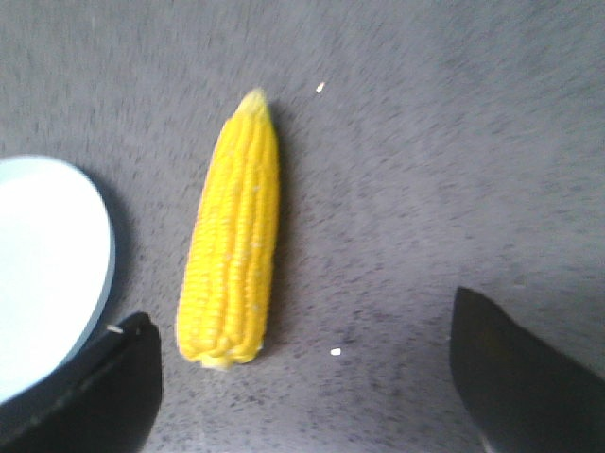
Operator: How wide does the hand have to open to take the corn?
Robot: Roughly 1.8 in
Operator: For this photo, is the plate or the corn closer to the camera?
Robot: The corn
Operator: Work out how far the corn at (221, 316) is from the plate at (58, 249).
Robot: Roughly 6.4 in
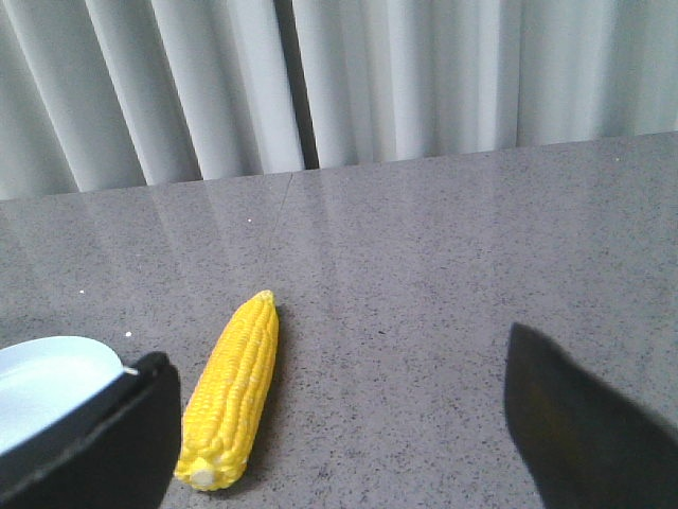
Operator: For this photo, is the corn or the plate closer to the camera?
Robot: The corn
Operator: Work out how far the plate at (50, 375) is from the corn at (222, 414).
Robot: Roughly 8.1 in
